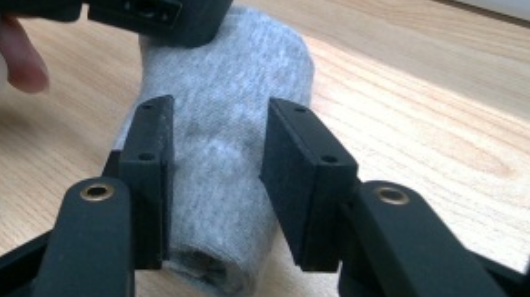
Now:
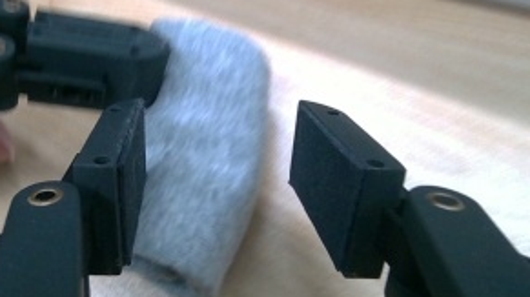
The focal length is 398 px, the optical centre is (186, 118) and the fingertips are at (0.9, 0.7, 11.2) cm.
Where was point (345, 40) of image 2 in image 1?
[382, 43]
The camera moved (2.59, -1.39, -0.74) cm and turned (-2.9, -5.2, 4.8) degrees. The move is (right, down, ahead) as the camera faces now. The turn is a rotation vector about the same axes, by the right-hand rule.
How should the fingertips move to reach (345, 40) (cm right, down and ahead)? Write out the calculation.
Match in image 1: (382, 43)
Lens distortion: small
Without the rotation = (382, 43) rotated by (2.9, 5.2, -4.8) degrees = (423, -1)
Shift in x = 423 - 345 = 78 px
Pixels from centre = 423 - 186 = 237 px
Depth = (focal length * move right - pixels from centre * move ahead) / shift = (398 * 2.59 - 237 * (-0.74)) / 78 = (1030.82 - (-175.38)) / 78 = 1206.2 / 78 = 15.5 cm
Right of the camera = (x - centre x) * depth / focal length = (345 - 186) * 15.5 / 398 = 6.2 cm
Down from the camera = (y - centre y) * depth / focal length = (40 - 118) * 15.5 / 398 = -3.0 cm
From the fingertips = (right, down, depth) - fingertips = (6.2, -3.0, 15.5) - (0.9, 0.7, 11.2) = (5.3, -3.7, 4.3) cm
Between the fingers? no
